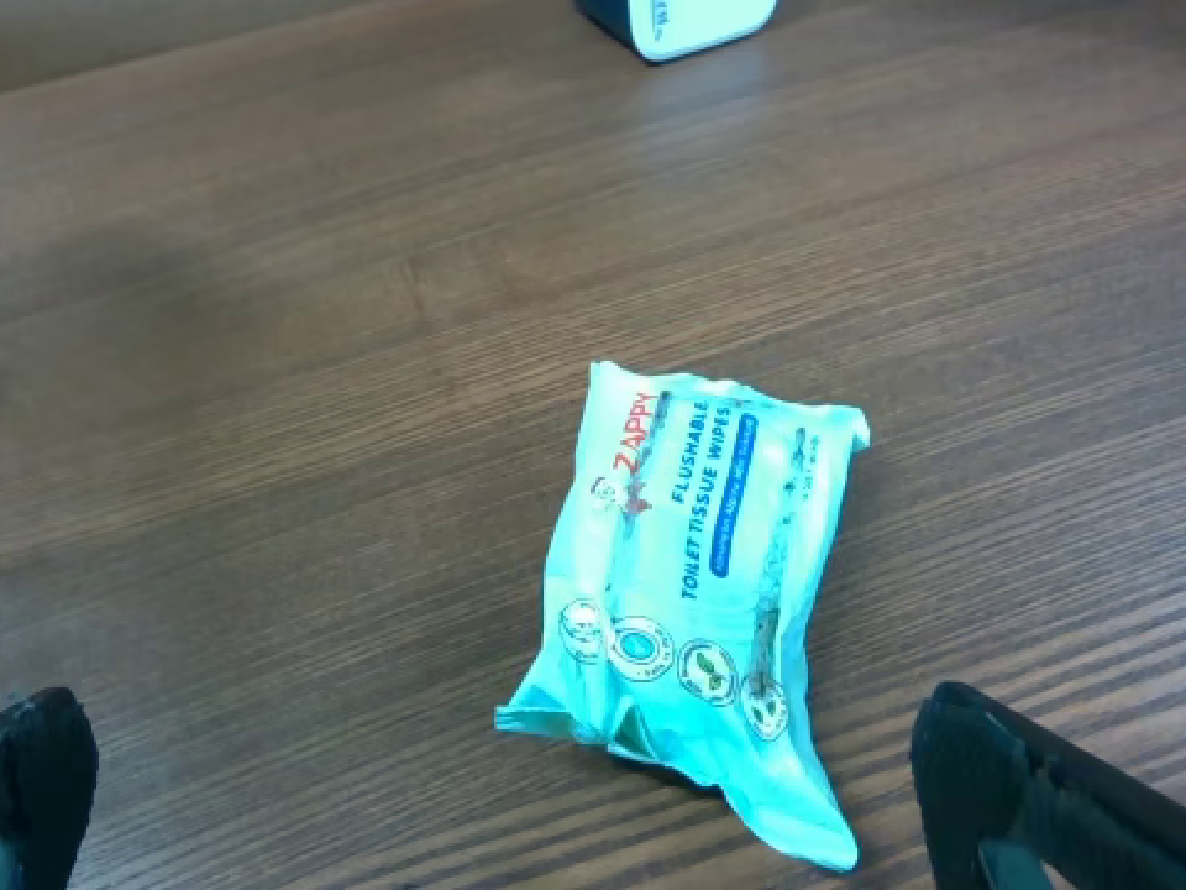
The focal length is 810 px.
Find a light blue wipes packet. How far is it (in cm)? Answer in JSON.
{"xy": [695, 527], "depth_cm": 19.0}
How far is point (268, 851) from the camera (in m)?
0.187
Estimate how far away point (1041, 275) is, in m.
0.284
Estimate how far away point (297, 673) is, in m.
0.216
